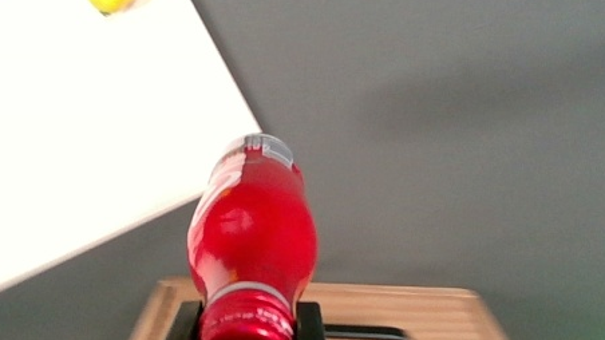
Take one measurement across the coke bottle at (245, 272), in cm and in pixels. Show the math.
True span ~ 4.2 cm
Edge pixels: (192, 272), (313, 272)
Span in the image = 313 - 192 = 121 px
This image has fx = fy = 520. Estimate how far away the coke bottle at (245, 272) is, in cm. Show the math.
Depth = focal length * true span / span in the image = 520 * 4.2 / 121 = 18.0 cm
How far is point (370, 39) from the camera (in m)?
0.466
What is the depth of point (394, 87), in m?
0.479
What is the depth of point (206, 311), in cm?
14.1
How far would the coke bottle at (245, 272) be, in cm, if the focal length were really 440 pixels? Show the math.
Depth = focal length * true span / span in the image = 440 * 4.2 / 121 = 15.3 cm
